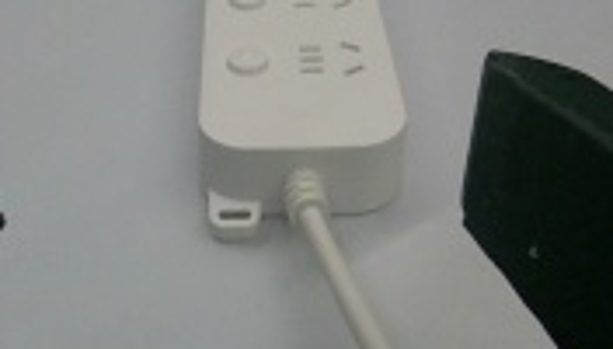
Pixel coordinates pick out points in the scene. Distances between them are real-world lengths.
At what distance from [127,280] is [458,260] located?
105 millimetres

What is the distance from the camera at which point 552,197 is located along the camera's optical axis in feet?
0.317

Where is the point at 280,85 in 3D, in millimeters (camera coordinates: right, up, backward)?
(-10, 31, -264)

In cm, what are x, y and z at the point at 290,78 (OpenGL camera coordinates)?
(-0.6, 3.4, -26.6)

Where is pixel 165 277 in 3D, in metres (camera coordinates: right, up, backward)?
(-0.046, -0.033, -0.241)

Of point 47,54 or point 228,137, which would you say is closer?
point 228,137

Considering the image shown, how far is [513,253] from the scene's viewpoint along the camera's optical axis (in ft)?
0.348

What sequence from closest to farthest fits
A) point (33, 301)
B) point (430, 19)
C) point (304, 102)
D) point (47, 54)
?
1. point (33, 301)
2. point (304, 102)
3. point (47, 54)
4. point (430, 19)

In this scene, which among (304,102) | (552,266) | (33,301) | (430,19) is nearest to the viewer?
(552,266)

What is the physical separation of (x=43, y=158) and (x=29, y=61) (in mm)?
67

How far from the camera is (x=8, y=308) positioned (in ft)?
0.753

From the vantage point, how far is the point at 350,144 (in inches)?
9.58

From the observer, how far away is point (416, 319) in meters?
0.233

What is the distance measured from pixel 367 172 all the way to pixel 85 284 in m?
0.098

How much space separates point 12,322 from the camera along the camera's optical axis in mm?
225

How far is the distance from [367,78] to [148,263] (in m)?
0.098

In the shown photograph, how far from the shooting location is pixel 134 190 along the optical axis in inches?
10.52

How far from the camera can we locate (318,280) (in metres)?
0.242

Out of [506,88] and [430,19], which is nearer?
[506,88]

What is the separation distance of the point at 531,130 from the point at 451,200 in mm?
170

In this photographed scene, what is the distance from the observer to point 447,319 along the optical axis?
23.4 cm

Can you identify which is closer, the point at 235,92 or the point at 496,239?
the point at 496,239

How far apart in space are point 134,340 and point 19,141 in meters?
0.106
